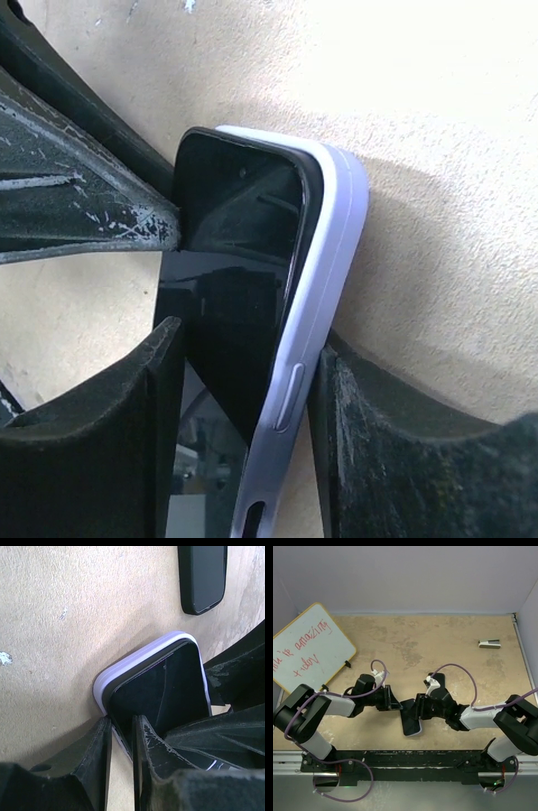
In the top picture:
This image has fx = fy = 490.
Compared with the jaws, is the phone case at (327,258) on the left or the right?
Right
